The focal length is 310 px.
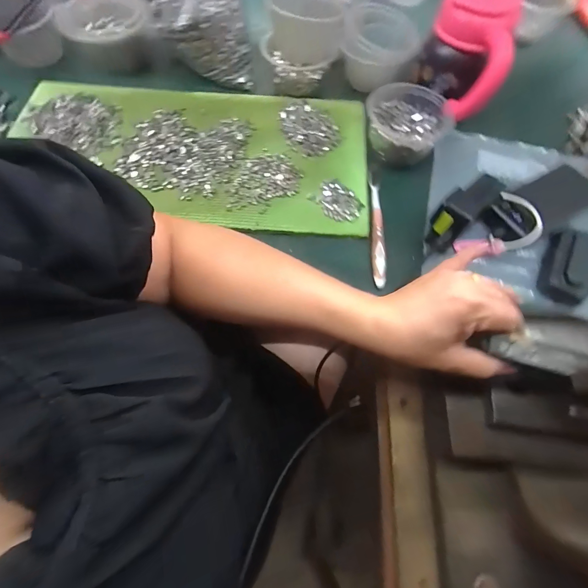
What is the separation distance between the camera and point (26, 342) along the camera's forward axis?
158 millimetres

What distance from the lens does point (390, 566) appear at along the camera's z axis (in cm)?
27.7

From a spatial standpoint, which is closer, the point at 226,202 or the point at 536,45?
the point at 226,202

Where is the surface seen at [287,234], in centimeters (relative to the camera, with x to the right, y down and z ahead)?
(-0.9, -7.7, 39.6)

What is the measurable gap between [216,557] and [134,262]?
0.20 m

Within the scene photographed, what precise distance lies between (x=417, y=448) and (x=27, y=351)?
1.070 ft

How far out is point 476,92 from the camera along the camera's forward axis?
0.41m

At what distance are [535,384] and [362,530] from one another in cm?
73.9

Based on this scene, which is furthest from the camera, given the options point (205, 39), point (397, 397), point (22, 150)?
point (205, 39)

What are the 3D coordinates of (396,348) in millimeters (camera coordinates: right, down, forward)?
(81, 43, 242)

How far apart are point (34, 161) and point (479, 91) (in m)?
0.50

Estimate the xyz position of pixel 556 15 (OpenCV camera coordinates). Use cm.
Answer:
(48.2, -51.1, 56.5)

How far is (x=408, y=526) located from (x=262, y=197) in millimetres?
398

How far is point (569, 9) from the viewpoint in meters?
0.55

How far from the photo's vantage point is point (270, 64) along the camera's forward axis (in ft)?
1.58

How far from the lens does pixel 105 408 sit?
0.528 feet

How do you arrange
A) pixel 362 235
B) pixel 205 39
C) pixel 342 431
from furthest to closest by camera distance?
pixel 342 431 > pixel 205 39 > pixel 362 235

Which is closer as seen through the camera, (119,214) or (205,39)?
(119,214)

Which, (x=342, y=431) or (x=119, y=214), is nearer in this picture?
(x=119, y=214)

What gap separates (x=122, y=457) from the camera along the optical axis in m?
0.16

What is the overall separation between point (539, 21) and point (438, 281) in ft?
2.26

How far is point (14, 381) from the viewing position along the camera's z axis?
0.479 ft

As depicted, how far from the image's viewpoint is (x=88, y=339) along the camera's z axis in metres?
0.18
